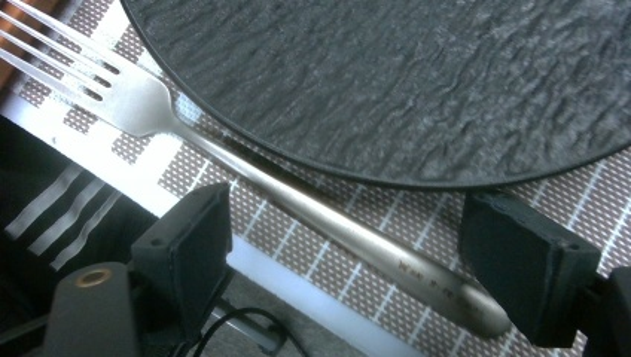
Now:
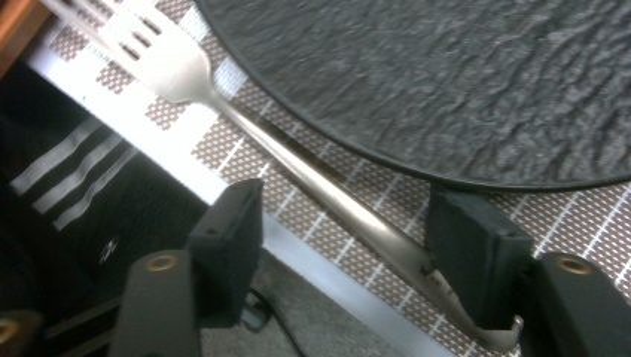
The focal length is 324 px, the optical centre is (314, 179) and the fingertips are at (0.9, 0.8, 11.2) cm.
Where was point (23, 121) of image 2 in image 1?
[12, 167]
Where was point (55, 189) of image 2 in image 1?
[50, 230]
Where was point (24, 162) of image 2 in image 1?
[17, 208]
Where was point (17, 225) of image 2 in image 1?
[14, 269]
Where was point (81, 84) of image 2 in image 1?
[50, 126]
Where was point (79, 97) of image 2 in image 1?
[49, 139]
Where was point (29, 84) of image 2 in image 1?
[5, 130]
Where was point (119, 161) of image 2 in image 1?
[112, 197]
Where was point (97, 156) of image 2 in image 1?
[89, 194]
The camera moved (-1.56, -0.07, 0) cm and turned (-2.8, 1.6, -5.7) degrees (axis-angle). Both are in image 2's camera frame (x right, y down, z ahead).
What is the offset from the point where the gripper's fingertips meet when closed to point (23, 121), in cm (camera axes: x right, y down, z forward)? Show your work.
Same point in image 1: (12, 167)
Lens distortion: small
Corrected for the turn = (12, 167) rotated by (2.8, -1.6, 5.7) degrees = (-3, 119)
Parallax in x = -3 - 23 = -26 px
Pixels from centre = -3 - 314 = -317 px
Depth = (focal length × move right - pixels from centre × move ahead) / parallax = (324 × (-1.56) - (-317) × 0) / (-26) = (-505.44 - 0) / (-26) = -505.44 / (-26) = 19.4 cm
Right of the camera ≈ -17.6 cm
Down from the camera ≈ -3.5 cm
From the fingertips = (right, down, depth) - fingertips = (-17.6, -3.5, 19.4) - (0.9, 0.8, 11.2) = (-18.5, -4.3, 8.2) cm
Between the fingers? no
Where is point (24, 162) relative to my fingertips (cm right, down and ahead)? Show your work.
Same point in image 1: (17, 208)
Lens distortion: small
Corrected for the turn = (17, 208) rotated by (2.8, -1.6, 5.7) degrees = (0, 162)
Parallax in x = 0 - 24 = -24 px
Pixels from centre = 0 - 314 = -314 px
Depth = (focal length × move right - pixels from centre × move ahead) / parallax = (324 × (-1.56) - (-314) × 0) / (-24) = (-505.44 - 0) / (-24) = -505.44 / (-24) = 21.1 cm
Right of the camera ≈ -19.1 cm
Down from the camera ≈ -1.1 cm
From the fingertips = (right, down, depth) - fingertips = (-19.1, -1.1, 21.1) - (0.9, 0.8, 11.2) = (-20.0, -1.9, 9.9) cm
Between the fingers? no
